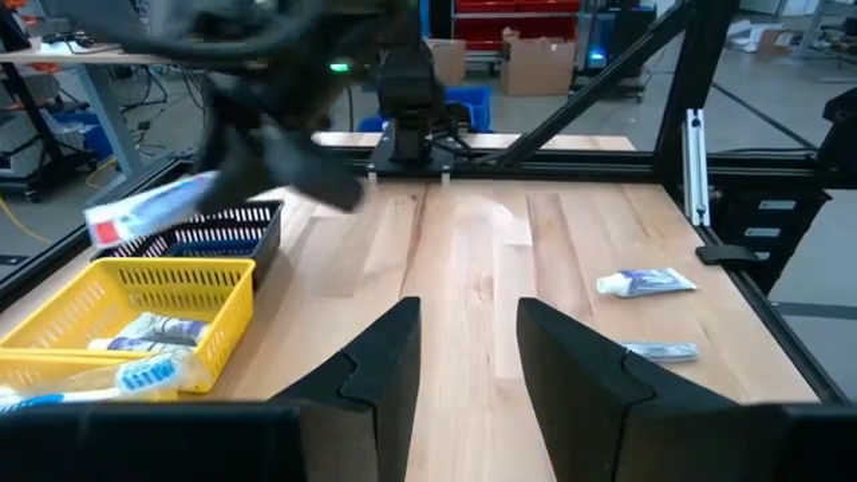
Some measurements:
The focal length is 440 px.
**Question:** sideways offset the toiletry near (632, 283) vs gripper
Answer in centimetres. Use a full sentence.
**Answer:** To line the gripper up with the toiletry near (632, 283), it needs to move 18.0 cm right.

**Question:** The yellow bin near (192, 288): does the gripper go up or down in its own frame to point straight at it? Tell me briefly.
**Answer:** Move down.

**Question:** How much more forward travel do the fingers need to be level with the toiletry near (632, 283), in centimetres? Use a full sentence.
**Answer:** Along the gripper's pointing direction, the toiletry near (632, 283) lies ahead of the fingertips by 27.8 cm.

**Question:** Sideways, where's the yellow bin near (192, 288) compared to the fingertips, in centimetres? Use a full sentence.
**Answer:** To be in line with the yellow bin near (192, 288), the fingertips should slide 23.5 cm left.

